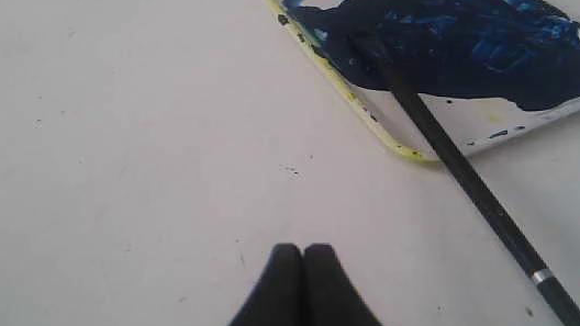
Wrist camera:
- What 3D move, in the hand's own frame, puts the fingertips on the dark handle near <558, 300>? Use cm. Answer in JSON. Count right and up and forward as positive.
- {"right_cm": 10.7, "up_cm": -7.0, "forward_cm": 8.8}
